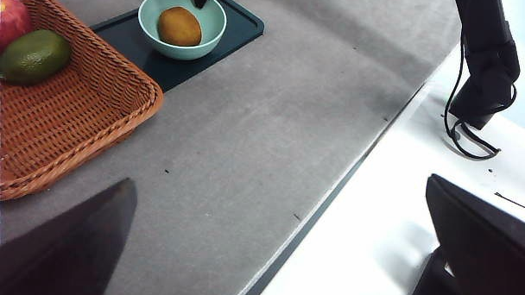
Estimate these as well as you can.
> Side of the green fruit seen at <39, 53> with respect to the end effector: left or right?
left
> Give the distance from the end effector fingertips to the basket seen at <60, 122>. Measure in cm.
42.2 cm
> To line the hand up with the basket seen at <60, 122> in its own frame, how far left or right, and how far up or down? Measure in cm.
left by 25.9 cm / down by 12.1 cm
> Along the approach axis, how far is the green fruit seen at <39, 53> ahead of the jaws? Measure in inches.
13.5 in
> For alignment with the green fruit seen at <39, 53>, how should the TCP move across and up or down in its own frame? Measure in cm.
left by 28.6 cm / down by 4.7 cm
